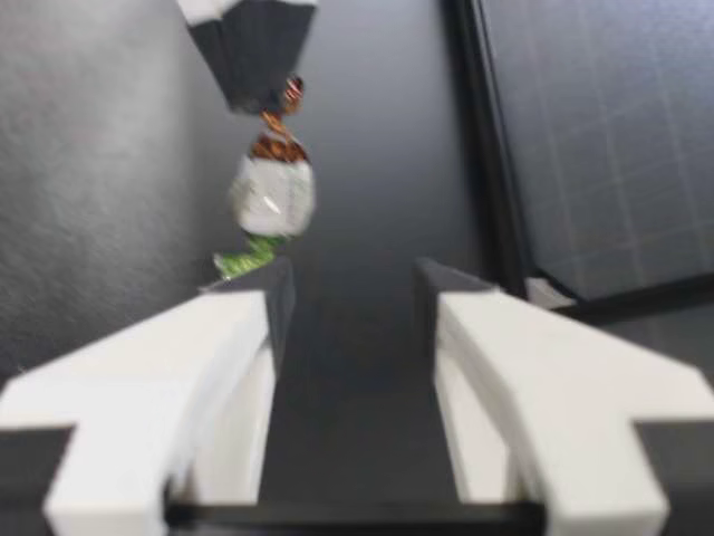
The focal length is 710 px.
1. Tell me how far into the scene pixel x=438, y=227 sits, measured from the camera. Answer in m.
Around 0.625 meters.
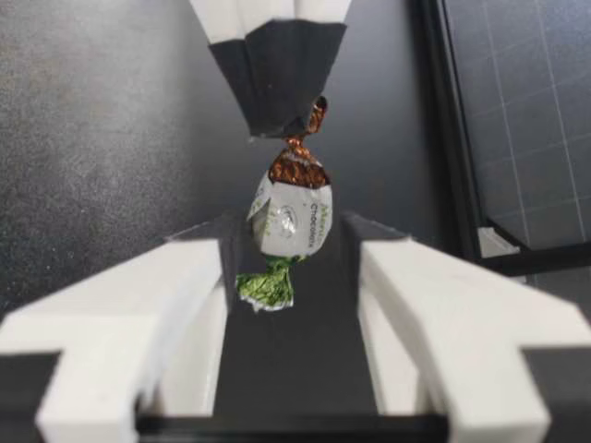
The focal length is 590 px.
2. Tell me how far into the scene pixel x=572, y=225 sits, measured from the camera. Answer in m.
Around 0.611 meters.
